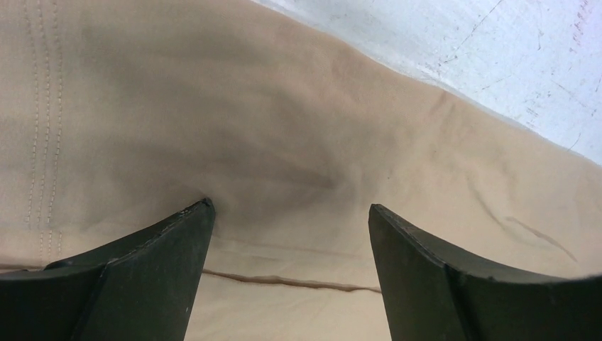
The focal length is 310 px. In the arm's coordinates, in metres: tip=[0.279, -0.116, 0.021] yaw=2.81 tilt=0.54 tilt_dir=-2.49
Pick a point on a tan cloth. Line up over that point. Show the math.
Tan cloth: at (178, 101)
Spot straight below the gripper: (284, 200)
Offset right in the picture ≈ -0.044 m
Offset up in the picture ≈ 0.053 m
Picture right, in the arm's axes = (cos(yaw), sin(yaw)) = (cos(2.81), sin(2.81)) = (-0.946, 0.326)
Picture up, in the arm's axes = (-sin(yaw), cos(yaw)) = (-0.326, -0.946)
Move = offset right × picture right + offset up × picture up = -0.044 × (-0.946, 0.326) + 0.053 × (-0.326, -0.946) = (0.024, -0.064) m
Goal = tip + move = (0.279, -0.116) + (0.024, -0.064) = (0.303, -0.180) m
Distance to move = √(0.024² + (-0.064)²) = 0.068 m
Already lined up (within 0.02 m)? 0.068 ≥ 0.02, so no
